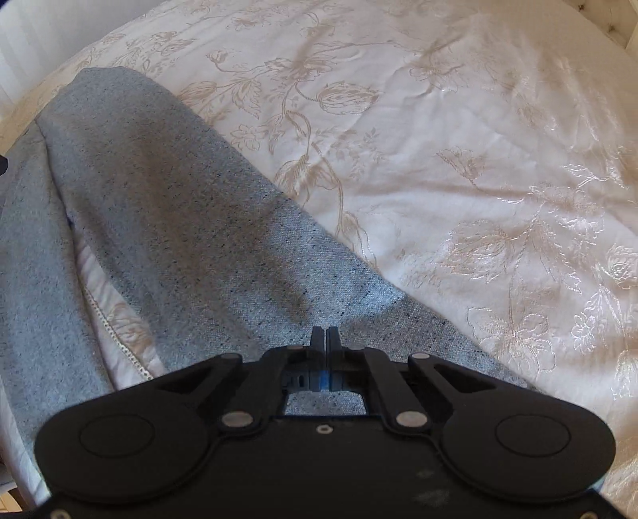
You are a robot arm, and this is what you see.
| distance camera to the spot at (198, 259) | 189 mm |
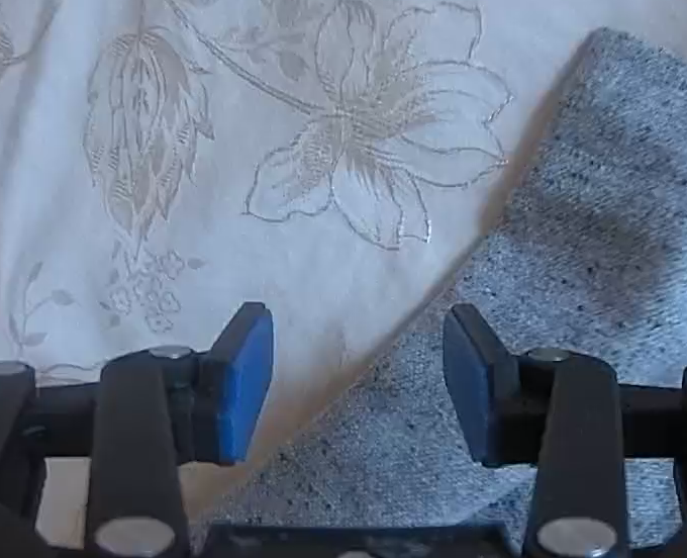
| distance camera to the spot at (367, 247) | 185 mm |
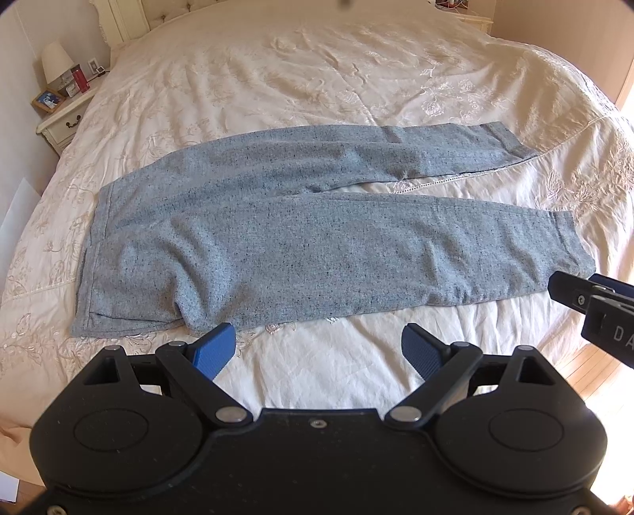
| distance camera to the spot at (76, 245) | 413 mm |
